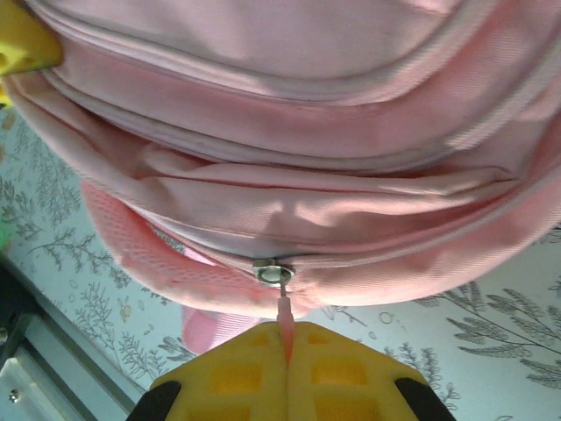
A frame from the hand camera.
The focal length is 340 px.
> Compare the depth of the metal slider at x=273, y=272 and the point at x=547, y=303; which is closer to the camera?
the metal slider at x=273, y=272
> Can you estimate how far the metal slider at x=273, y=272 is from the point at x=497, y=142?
95 millimeters
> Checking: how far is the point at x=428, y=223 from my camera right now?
126 millimeters
